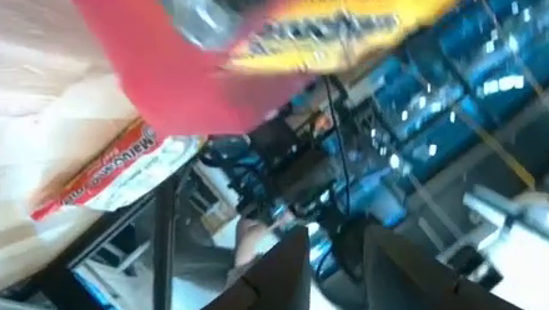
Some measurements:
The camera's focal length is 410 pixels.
At what distance from the camera does point (432, 209) appear?
(A) 3009 mm
(B) 4217 mm
(C) 2147 mm
(D) 1532 mm

(B) 4217 mm

Which object lies further away from the lens, point (70, 45) or point (8, 138)?
(A) point (8, 138)
(B) point (70, 45)

(A) point (8, 138)

Along the viewing direction, how far away is point (238, 90)?
(A) 585 mm
(B) 281 mm
(C) 1215 mm

(B) 281 mm

How far away from the viewer does point (65, 121) sit?
(A) 507 mm
(B) 253 mm

(B) 253 mm

